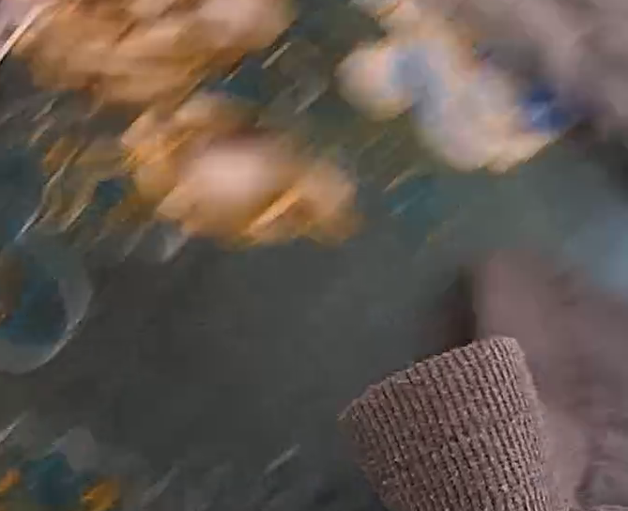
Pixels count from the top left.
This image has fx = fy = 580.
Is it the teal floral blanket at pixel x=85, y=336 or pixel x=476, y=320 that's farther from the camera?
Pixel x=476, y=320

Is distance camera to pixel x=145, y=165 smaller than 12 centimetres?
No

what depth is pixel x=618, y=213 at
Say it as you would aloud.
Thirty-nine centimetres

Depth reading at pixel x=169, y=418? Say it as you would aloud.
Twenty-two centimetres

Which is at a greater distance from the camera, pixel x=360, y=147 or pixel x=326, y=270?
Pixel x=360, y=147

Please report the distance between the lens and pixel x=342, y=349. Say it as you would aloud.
Twenty-six centimetres

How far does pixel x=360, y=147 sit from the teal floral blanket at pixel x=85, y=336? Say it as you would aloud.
Nineteen centimetres

